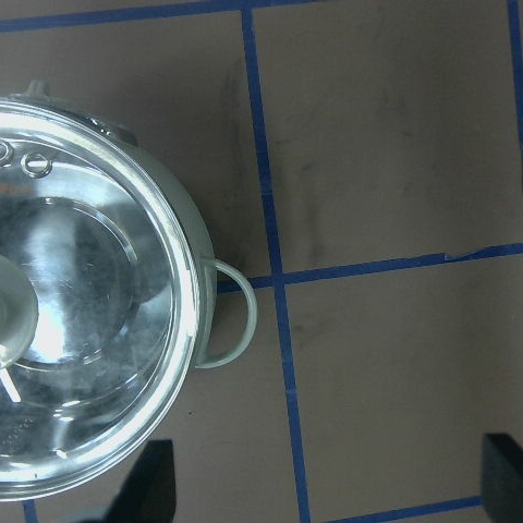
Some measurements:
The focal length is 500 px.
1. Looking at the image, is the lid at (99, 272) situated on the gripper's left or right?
left
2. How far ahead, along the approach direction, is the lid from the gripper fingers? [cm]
19.7
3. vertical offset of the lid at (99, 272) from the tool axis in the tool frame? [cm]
up 3.3
